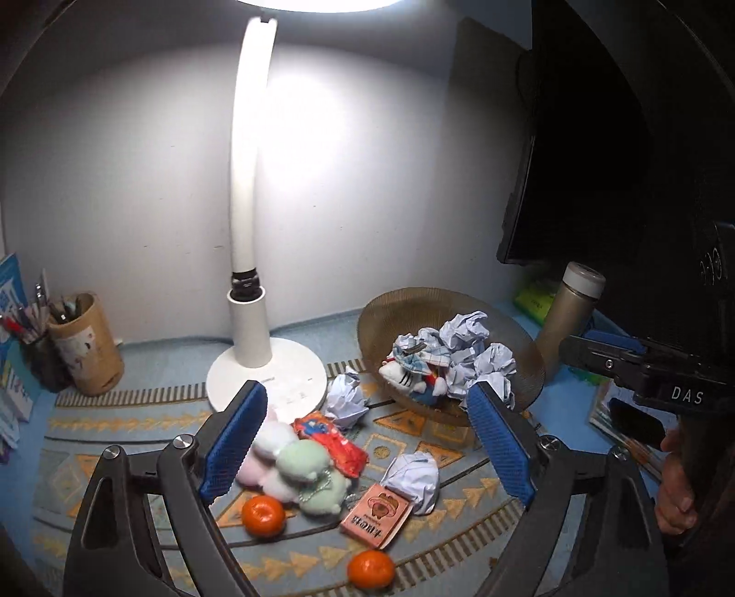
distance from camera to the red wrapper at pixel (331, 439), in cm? 25.9 cm
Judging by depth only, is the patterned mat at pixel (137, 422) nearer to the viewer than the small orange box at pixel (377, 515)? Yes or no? no
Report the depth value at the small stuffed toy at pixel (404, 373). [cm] 32.1 cm
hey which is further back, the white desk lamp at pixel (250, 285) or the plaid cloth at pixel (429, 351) the plaid cloth
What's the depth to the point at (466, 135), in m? 0.367 m
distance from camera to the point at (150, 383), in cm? 29.8 cm
